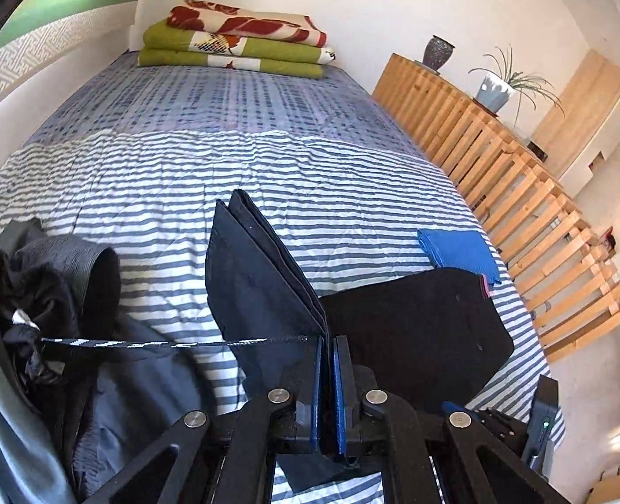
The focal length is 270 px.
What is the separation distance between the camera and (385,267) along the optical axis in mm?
508

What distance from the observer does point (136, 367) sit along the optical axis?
27.5cm

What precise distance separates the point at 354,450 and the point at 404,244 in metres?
0.543

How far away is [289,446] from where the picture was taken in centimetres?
6.4

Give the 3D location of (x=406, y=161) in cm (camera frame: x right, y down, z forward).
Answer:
(31.6, -30.8, 82.9)

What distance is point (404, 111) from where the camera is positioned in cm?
110.5

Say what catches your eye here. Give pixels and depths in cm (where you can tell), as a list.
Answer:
- black-and-white drawstring (153, 344): 30.4 cm
- wooden slatted rail (522, 200): 63.8 cm
- folded blue cloth (458, 251): 56.2 cm
- pants (254, 286)

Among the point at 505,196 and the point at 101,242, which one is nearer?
the point at 101,242

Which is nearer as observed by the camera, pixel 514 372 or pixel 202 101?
pixel 514 372

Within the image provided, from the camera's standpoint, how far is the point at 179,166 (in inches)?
20.90

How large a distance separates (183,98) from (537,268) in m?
1.277

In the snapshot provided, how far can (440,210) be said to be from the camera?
0.693 metres

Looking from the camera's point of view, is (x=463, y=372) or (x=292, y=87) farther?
(x=292, y=87)

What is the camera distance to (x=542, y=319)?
55.8 centimetres

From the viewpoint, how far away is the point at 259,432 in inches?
2.41

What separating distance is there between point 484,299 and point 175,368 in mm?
593

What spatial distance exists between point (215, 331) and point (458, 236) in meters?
0.579

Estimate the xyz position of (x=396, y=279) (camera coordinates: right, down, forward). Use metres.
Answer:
(0.153, 0.047, 0.460)
